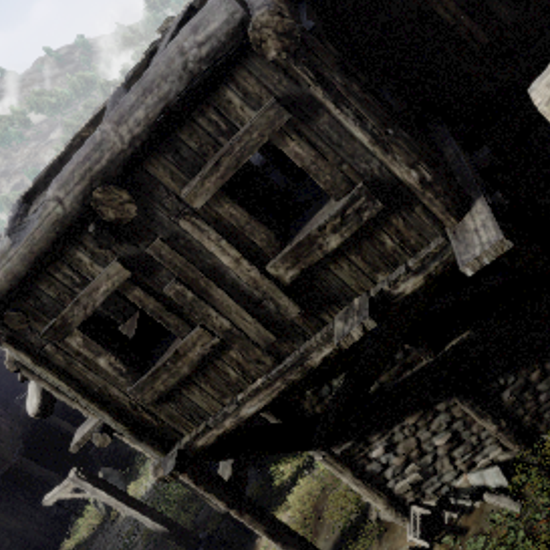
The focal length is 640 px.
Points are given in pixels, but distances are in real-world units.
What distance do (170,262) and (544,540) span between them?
6.66 m

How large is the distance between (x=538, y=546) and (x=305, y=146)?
656 centimetres

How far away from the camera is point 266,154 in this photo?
10639 millimetres

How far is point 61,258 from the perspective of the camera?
6837mm

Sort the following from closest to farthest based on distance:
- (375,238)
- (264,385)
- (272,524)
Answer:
(375,238) → (264,385) → (272,524)

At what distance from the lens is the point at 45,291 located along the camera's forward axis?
278 inches

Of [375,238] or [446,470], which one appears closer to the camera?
[375,238]

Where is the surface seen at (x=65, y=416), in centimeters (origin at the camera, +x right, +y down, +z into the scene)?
(-967, 652, 3136)

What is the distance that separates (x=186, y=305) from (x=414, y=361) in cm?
433

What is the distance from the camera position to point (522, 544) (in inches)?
363

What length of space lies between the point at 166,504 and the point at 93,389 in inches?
585

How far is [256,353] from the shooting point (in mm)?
7177

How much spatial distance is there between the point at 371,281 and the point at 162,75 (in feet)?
9.41

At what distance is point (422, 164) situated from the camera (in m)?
5.94

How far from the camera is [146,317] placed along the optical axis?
903 cm

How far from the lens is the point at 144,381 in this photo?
7462 mm

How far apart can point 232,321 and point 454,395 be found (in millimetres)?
4575

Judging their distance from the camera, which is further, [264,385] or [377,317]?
[264,385]

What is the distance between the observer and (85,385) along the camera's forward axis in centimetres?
764

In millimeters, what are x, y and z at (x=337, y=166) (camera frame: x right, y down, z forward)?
(608, -1040, 6025)

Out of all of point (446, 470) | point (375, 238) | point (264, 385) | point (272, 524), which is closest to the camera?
point (375, 238)

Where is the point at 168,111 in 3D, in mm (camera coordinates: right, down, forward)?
(-945, -1488, 5854)

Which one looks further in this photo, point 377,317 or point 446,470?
point 446,470
